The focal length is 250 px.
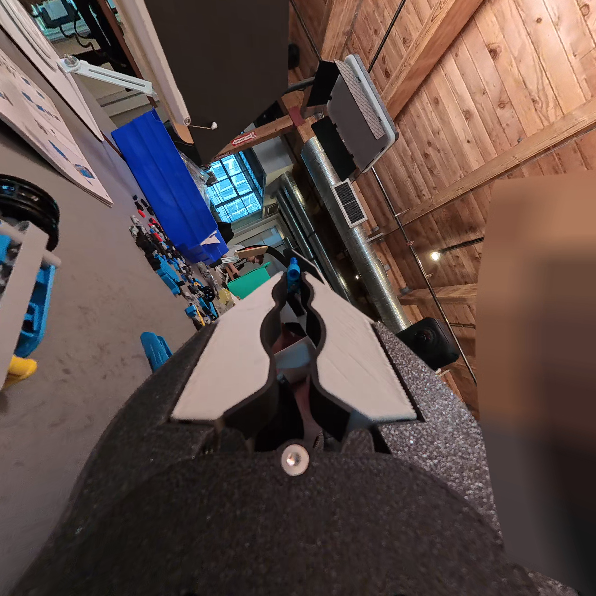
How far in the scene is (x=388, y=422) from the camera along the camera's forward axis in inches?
2.48

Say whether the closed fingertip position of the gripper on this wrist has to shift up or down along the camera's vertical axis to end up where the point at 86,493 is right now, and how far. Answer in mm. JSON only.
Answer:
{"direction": "down", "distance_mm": 53}

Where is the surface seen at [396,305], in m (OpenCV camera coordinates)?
(1.587, 0.127, 4.027)

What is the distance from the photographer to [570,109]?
184.3cm

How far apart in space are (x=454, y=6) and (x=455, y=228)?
2.009 metres

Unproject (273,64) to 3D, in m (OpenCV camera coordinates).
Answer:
(-0.050, -0.481, 0.515)

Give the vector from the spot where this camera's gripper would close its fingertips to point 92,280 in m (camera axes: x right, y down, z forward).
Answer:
(-0.146, 0.002, 0.026)

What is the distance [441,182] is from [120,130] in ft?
11.333

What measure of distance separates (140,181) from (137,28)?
27.1cm

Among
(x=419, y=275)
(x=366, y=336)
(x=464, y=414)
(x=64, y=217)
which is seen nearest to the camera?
(x=464, y=414)

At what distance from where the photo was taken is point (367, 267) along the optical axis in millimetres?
4014

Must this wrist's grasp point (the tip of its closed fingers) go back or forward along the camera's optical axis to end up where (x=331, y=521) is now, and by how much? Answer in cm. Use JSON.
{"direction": "back", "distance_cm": 10.9}

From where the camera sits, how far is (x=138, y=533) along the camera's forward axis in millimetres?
42

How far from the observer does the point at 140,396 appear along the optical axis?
0.068 meters

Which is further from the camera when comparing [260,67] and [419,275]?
[419,275]

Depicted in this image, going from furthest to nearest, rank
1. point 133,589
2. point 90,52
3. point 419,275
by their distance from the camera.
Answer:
1. point 419,275
2. point 90,52
3. point 133,589

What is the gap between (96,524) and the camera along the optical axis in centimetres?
4.6

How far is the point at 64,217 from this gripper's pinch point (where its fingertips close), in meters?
0.181

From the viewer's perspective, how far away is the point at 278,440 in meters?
0.194

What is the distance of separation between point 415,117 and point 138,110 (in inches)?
146.56

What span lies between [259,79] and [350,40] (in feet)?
13.288

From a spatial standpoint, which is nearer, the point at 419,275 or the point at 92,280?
the point at 92,280

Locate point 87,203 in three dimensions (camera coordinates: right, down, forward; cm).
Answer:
(-19.9, -9.0, 23.7)

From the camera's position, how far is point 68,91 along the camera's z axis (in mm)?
358

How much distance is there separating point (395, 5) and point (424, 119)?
110.3cm

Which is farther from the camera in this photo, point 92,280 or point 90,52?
point 90,52

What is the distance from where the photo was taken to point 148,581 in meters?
0.038
